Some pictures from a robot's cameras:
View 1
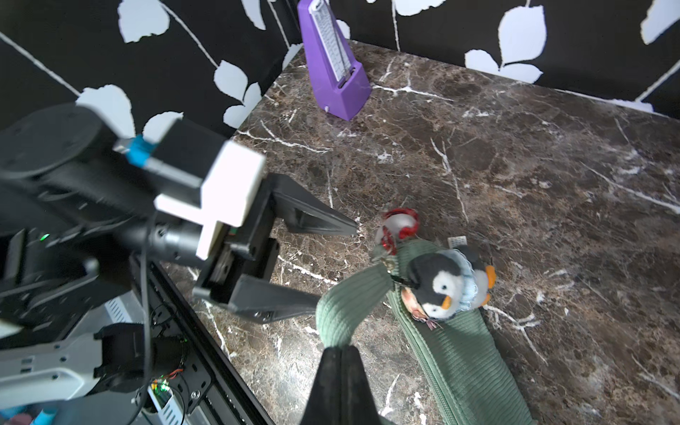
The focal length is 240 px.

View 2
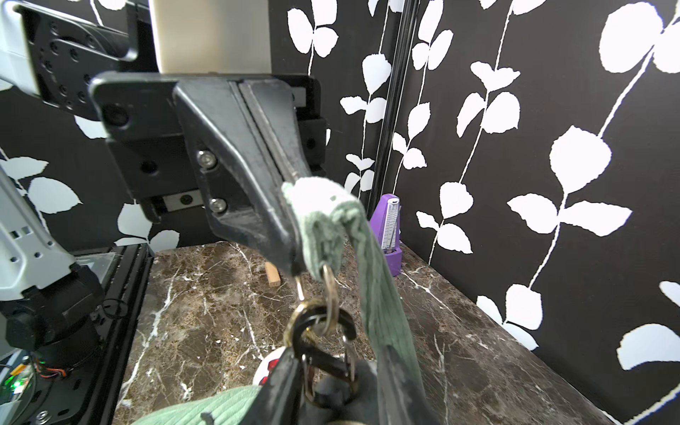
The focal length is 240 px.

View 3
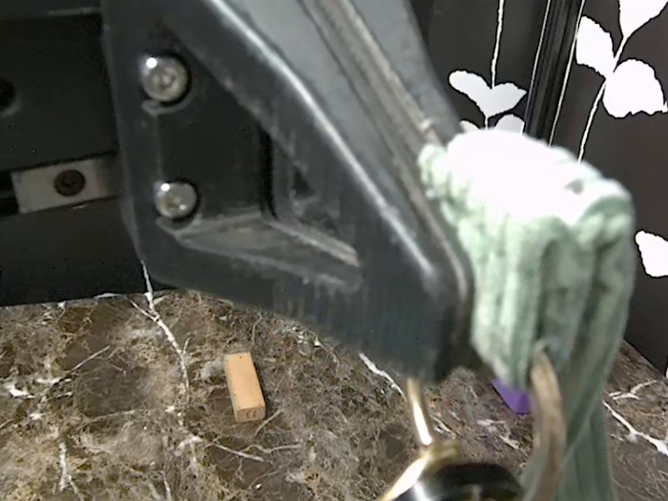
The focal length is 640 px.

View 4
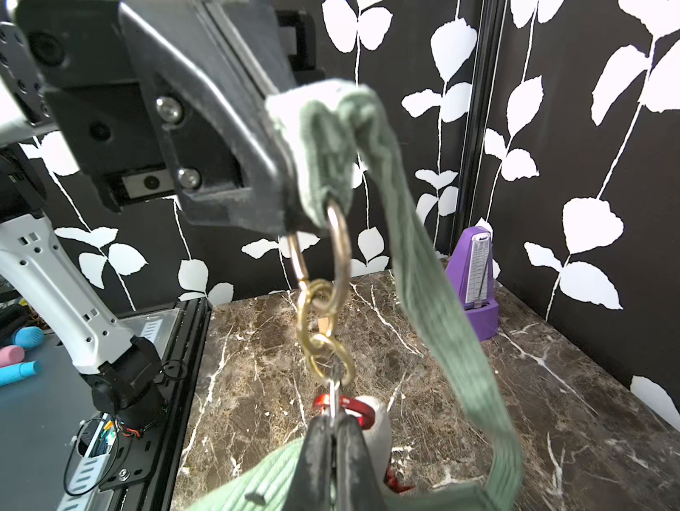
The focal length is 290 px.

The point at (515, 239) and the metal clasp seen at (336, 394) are 67.4 centimeters apart.
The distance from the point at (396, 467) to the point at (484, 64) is 72.2 centimeters.
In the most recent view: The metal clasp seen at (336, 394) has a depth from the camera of 10.0 centimeters.
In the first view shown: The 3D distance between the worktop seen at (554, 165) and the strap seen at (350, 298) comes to 45.0 centimeters.
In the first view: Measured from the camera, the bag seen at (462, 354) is 29.4 centimeters away.
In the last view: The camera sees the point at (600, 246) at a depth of 47.7 centimeters.
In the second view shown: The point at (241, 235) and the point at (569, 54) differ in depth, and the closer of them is the point at (241, 235).
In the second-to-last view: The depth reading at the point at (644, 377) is 66.0 centimeters.
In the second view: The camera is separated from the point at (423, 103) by 67.2 centimeters.
